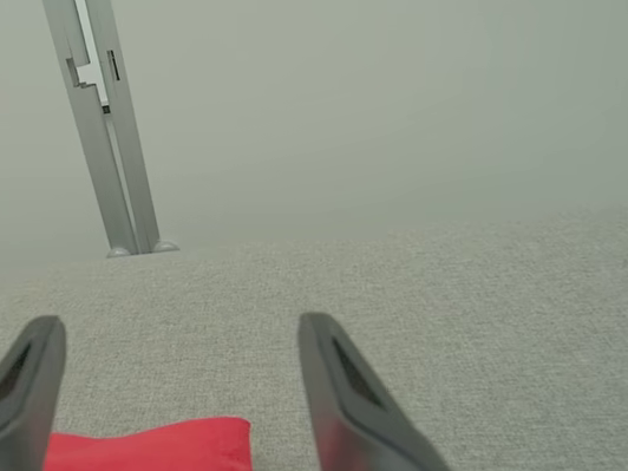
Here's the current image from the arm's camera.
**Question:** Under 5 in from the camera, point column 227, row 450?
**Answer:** no

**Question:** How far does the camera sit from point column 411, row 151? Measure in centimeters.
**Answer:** around 79.2 cm

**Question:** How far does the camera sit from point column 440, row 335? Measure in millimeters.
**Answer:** around 342 mm

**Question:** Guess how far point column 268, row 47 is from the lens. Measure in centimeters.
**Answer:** around 72.2 cm

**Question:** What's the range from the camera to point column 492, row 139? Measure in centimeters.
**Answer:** around 79.7 cm

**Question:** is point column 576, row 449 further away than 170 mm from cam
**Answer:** yes

